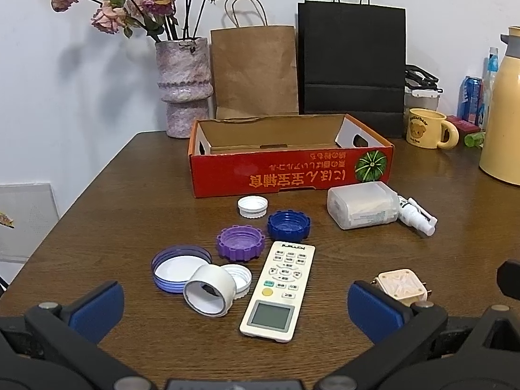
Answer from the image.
The estimated depth of the black paper bag located at <352, 47> from the camera is 72 cm.
To grasp the white tape roll located at <211, 290>, the gripper must open about 4 cm.
Comparing how far the brown paper bag located at <255, 82> and the cardboard box located at <318, 152> are from the camera, the nearer is the cardboard box.
When the small white cap located at <252, 207> and the white tape roll located at <211, 290> are compared by distance to the camera, the closer is the white tape roll.
A string stretched from the black paper bag located at <352, 47> to the blue-rimmed lid located at <289, 226> would measure 51 cm.
